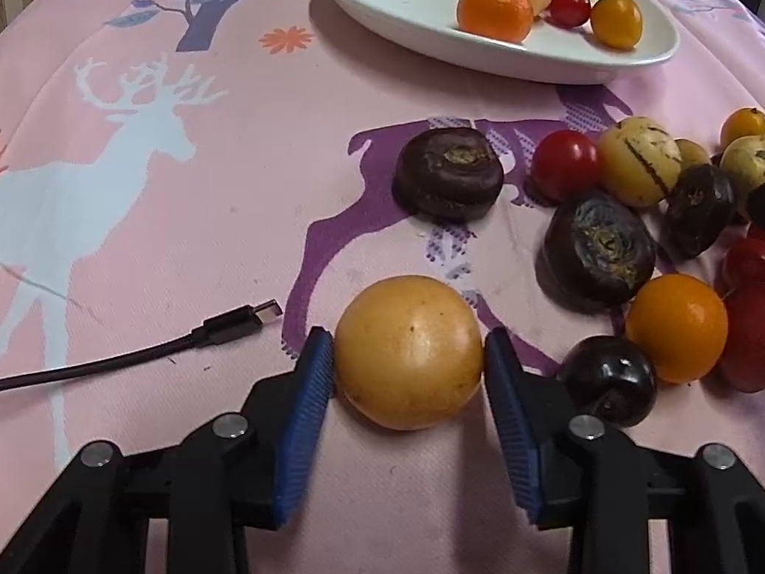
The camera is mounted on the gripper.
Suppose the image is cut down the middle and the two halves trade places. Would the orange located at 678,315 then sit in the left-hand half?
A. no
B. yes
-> B
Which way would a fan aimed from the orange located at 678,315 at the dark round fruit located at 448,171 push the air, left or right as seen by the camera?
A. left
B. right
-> A
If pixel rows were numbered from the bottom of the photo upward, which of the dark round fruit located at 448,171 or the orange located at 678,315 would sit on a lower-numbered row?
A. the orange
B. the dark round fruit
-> A
